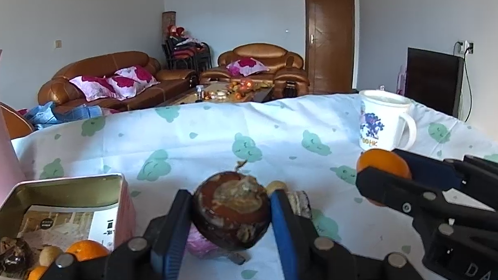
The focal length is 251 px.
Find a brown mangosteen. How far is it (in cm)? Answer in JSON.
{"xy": [232, 210], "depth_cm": 10.5}
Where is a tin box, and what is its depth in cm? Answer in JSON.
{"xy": [46, 223], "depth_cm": 21.9}
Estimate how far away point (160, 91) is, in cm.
277.3
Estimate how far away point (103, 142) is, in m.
0.361
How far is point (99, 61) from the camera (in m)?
2.644
